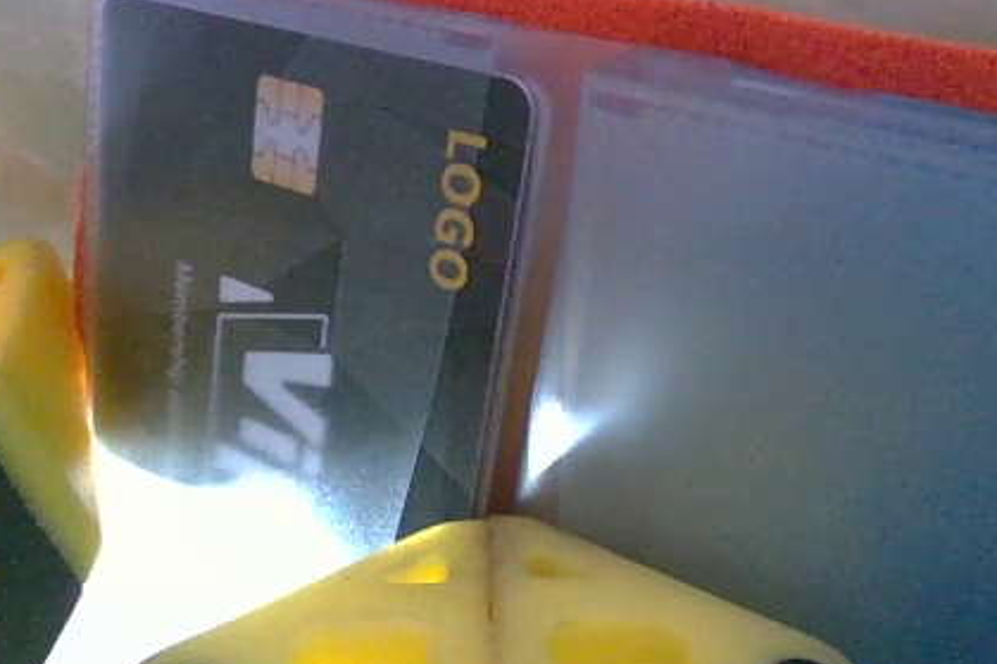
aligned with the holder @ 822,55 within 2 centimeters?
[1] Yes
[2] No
2
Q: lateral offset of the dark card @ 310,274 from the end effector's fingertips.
1.9 centimeters to the left
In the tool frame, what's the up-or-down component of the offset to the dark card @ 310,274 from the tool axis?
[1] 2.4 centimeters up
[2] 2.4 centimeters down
1
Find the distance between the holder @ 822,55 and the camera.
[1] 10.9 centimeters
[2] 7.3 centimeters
2
